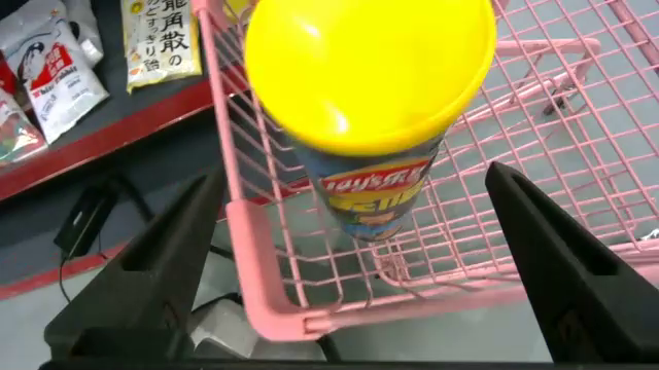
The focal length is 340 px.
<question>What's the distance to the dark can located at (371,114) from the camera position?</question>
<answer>around 8.0 cm</answer>
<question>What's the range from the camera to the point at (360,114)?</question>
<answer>around 8.1 cm</answer>
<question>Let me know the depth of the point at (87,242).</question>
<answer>around 100.6 cm</answer>
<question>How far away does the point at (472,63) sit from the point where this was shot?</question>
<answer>around 7.7 cm</answer>
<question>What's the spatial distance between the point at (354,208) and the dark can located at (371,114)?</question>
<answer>around 7.7 cm</answer>
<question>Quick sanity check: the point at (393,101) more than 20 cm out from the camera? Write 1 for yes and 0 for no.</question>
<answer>0</answer>
